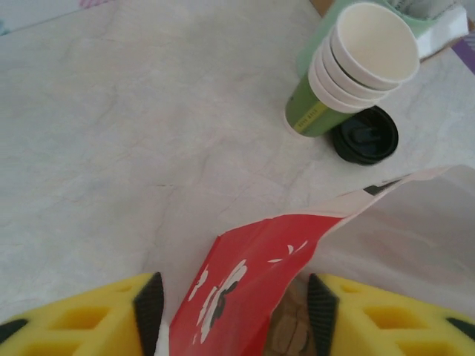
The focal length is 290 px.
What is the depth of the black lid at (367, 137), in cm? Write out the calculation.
True span: about 8.9 cm
Opposite edges: (338, 152), (394, 124)
Span in the image = sqrt((394 - 338)^2 + (152 - 124)^2) = 63 px
Distance = focal length * true span / span in the image = 290 * 8.9 / 63 = 41.0 cm
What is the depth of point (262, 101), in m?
0.40
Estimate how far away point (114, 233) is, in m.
0.31
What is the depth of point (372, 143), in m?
0.41
